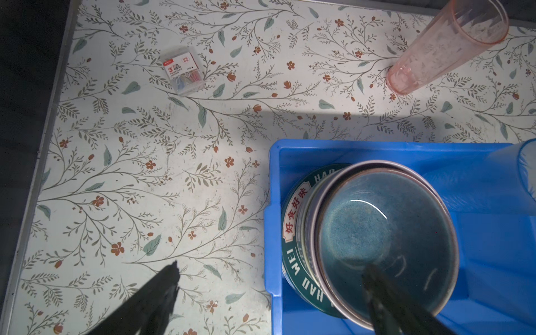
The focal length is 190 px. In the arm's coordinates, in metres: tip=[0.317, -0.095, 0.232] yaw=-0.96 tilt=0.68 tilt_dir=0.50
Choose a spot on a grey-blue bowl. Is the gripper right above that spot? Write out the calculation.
Grey-blue bowl: pixel (378, 218)
Where the gripper would land: (254, 231)
Offset right in the picture ~ 0.156 m
Offset up in the picture ~ 0.021 m
Picture right, in the arm's axes = (cos(yaw), sin(yaw)) = (cos(-0.96), sin(-0.96)) = (0.574, -0.819)
Picture up, in the arm's axes = (-sin(yaw), cos(yaw)) = (0.819, 0.574)
Move = offset right * picture right + offset up * picture up = 0.156 * (0.574, -0.819) + 0.021 * (0.819, 0.574) = (0.107, -0.116) m
Target = tip + move = (0.317, -0.095) + (0.107, -0.116) = (0.424, -0.211) m
Length of the move = sqrt(0.107**2 + (-0.116)**2) = 0.158 m
Lined up (within 0.02 m)? 0.158 >= 0.02, so no
